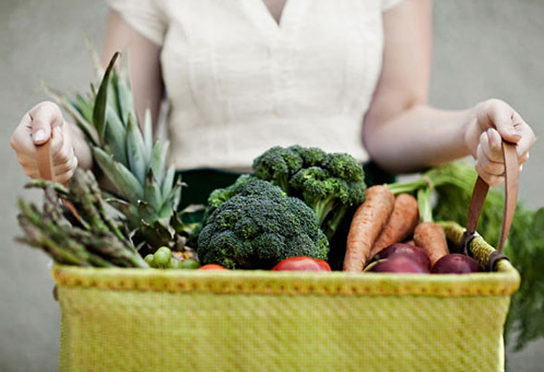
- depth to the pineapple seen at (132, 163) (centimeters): 96
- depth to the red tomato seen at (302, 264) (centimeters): 75
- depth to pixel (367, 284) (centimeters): 65
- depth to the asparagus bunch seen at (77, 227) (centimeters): 72
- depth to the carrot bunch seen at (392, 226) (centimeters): 97
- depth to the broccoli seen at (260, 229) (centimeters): 81
